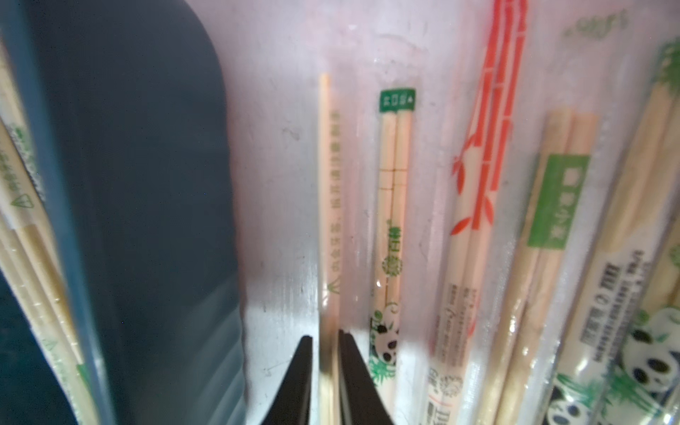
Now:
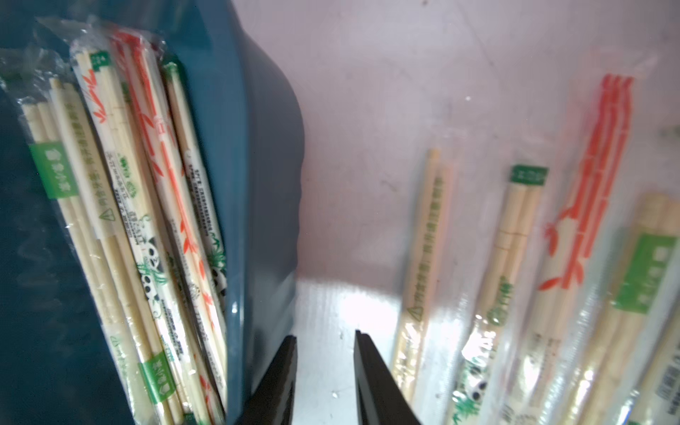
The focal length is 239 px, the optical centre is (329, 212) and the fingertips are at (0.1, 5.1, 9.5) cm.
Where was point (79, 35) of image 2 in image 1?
out of view
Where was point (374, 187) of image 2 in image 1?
[276, 138]
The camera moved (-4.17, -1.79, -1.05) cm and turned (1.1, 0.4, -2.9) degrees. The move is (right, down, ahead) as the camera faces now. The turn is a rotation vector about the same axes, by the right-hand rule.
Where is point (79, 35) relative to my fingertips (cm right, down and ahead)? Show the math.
In image 1: out of view, so can't triangulate
Depth ~ 10.2 cm
Right of the camera ~ -10.7 cm
Down from the camera ~ -7.1 cm
Offset = (right, down, depth) - fingertips = (-10.7, -7.1, 10.2) - (0.1, 5.1, 9.5) = (-10.8, -12.2, 0.7) cm
Would closing now pinch that exact spot? no
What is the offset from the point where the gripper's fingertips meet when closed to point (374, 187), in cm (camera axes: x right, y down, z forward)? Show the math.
In image 1: (276, 138)
Lens distortion: small
Corrected for the turn = (276, 138) rotated by (-1.1, -0.4, 2.9) degrees = (278, 140)
Disparity in x = 278 - 374 = -96 px
Pixels from centre = 278 - 329 = -51 px
Depth = (focal length * move right - pixels from centre * move ahead) / disparity = (239 * (-4.17) - (-51) * (-1.05)) / (-96) = (-996.63 - 53.55) / (-96) = -1050.18 / (-96) = 10.9 cm
Right of the camera = (x - centre x) * depth / focal length = (374 - 329) * 10.9 / 239 = 2.1 cm
Down from the camera = (y - centre y) * depth / focal length = (187 - 212) * 10.9 / 239 = -1.1 cm
Offset = (right, down, depth) - fingertips = (2.1, -1.1, 10.9) - (0.1, 5.1, 9.5) = (2.0, -6.2, 1.4) cm
Would closing now pinch that exact spot? no
